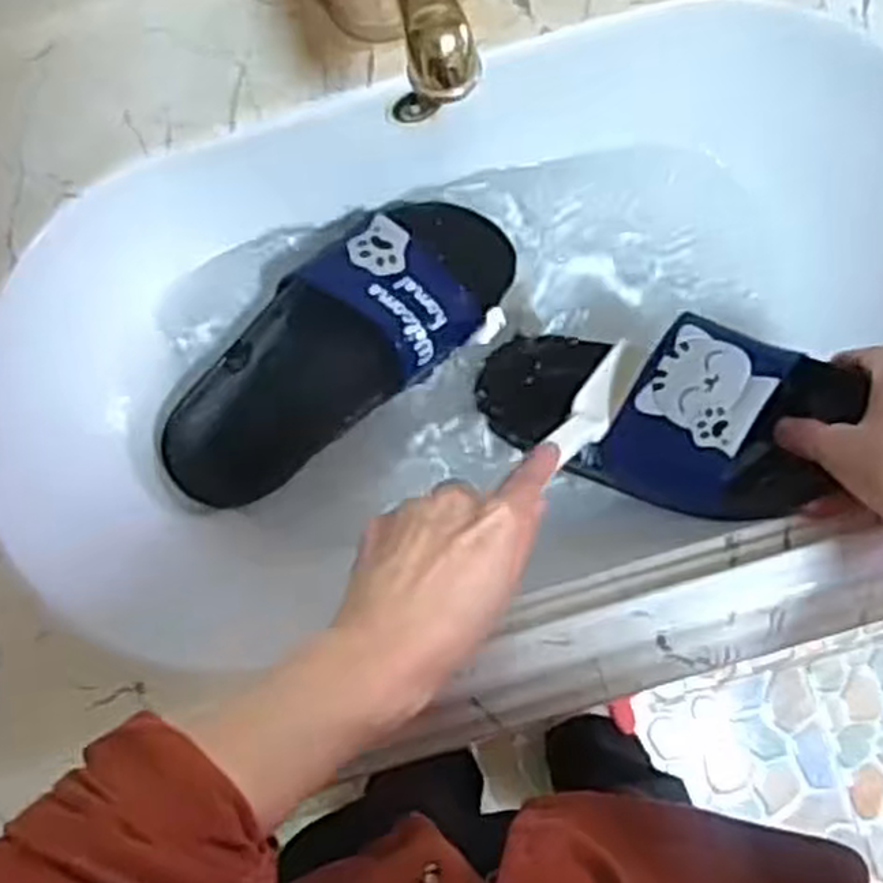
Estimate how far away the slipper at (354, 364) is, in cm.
63.7
